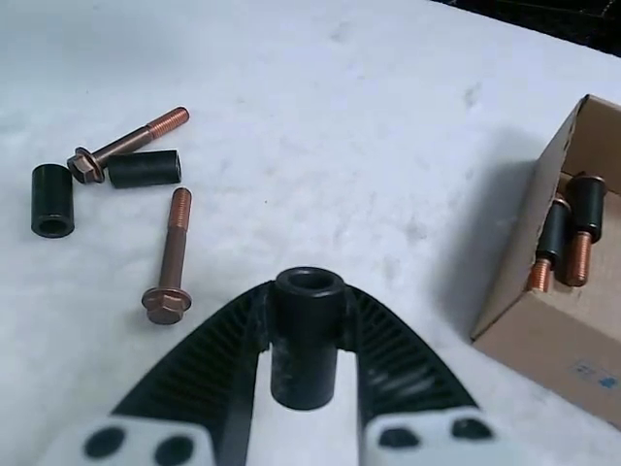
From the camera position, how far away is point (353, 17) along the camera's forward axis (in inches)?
12.28

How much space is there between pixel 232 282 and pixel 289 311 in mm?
79

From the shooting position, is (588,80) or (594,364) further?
(588,80)

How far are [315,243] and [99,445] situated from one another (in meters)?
0.145

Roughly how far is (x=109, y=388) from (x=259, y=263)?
0.077m

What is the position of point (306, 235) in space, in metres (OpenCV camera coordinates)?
(0.000, 0.004, 0.211)

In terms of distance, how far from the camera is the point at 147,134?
228 millimetres

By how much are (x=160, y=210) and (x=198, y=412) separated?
0.146 m

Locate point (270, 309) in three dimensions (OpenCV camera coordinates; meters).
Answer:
(-0.010, 0.023, 0.124)

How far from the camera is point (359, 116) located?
0.849 feet

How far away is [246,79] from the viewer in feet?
0.876

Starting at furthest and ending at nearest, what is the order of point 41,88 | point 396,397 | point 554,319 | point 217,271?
point 41,88 > point 217,271 > point 554,319 > point 396,397

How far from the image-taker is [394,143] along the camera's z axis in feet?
0.819

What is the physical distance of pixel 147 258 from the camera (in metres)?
0.196

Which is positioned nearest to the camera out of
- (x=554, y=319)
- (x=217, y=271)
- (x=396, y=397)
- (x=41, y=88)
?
(x=396, y=397)

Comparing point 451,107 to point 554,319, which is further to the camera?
point 451,107

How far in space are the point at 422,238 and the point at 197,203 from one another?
11.2cm

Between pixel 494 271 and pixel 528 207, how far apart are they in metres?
0.038

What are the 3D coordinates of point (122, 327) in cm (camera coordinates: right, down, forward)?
(-7.4, 4.1, 17.8)

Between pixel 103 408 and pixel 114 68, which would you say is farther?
pixel 114 68

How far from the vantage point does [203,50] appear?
0.277m

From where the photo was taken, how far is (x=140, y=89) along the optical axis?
0.833 feet

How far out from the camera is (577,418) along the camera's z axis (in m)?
0.173
